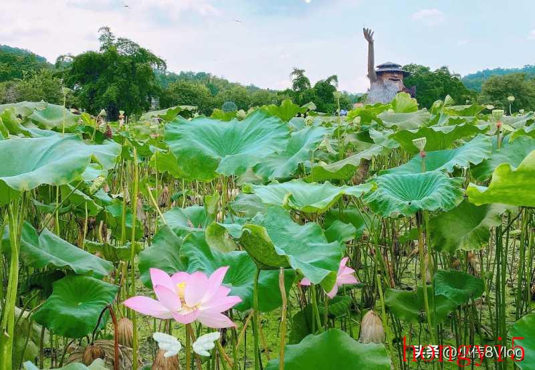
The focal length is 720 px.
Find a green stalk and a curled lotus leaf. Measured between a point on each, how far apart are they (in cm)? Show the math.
Green stalk: pixel (424, 275), depth ≈ 231.6 cm
Curled lotus leaf: pixel (305, 194), depth ≈ 229.4 cm
Gap across the image ≈ 46.7 cm
Depth gap = 231.6 - 229.4 = 2.2 cm
Total distance = √(gap across the image² + depth gap²) = √(46.7² + 2.2²) = 46.8 cm
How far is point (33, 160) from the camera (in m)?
2.020
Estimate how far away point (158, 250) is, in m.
2.198
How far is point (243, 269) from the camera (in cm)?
212.7
